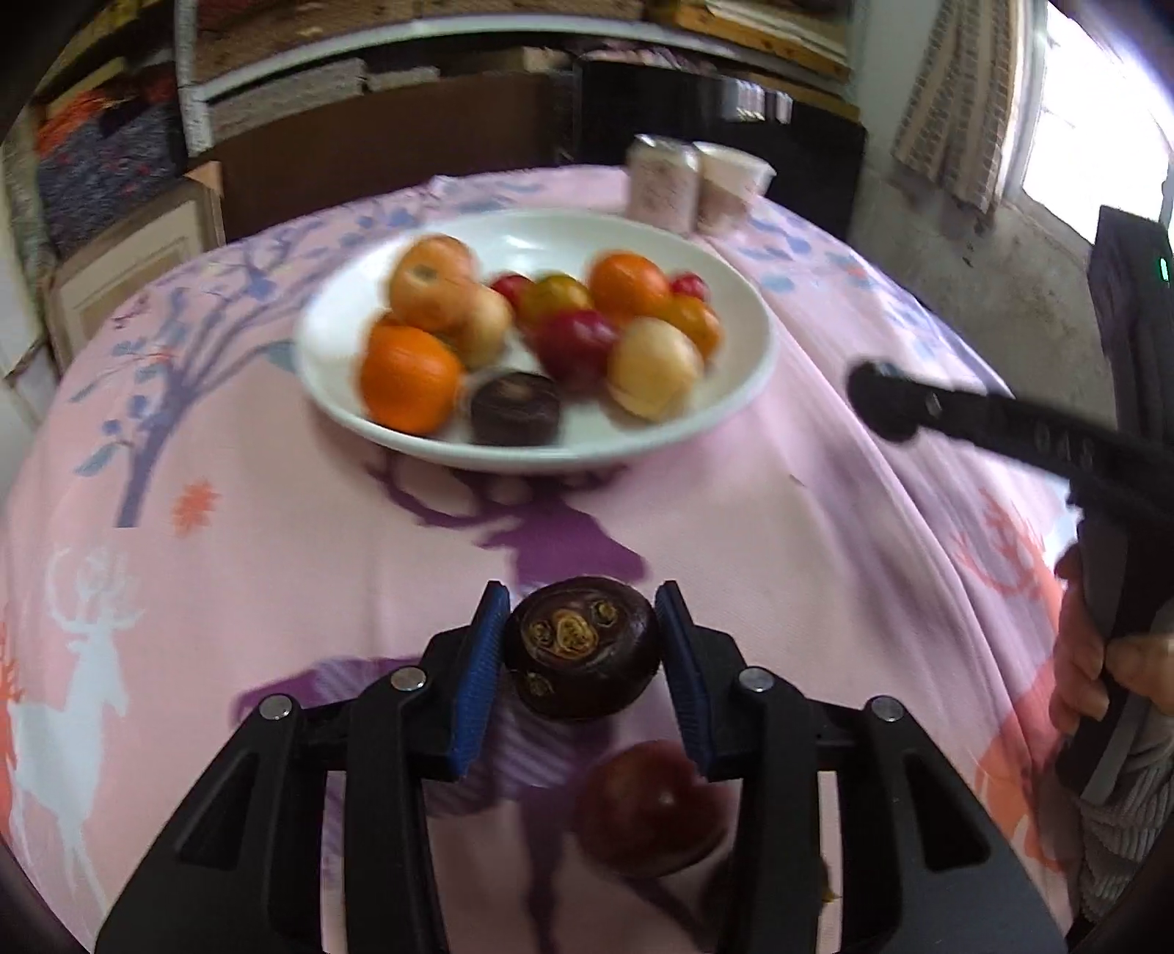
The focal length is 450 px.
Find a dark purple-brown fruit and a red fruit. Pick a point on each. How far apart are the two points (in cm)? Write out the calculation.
Dark purple-brown fruit: at (580, 643), depth ≈ 10.1 cm
Red fruit: at (572, 346), depth ≈ 18.4 cm
Difference in the image plane ≈ 9.5 cm
Depth difference = 18.4 − 10.1 = 8.3 cm
Distance = √(difference in the image plane² + depth difference²) = √(9.5² + 8.3²) = 12.6 cm
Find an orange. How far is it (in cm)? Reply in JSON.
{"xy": [409, 379], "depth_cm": 15.5}
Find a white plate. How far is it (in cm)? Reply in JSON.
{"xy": [544, 240], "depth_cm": 30.0}
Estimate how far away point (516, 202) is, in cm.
39.4
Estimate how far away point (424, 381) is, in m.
0.158
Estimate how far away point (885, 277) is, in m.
0.348
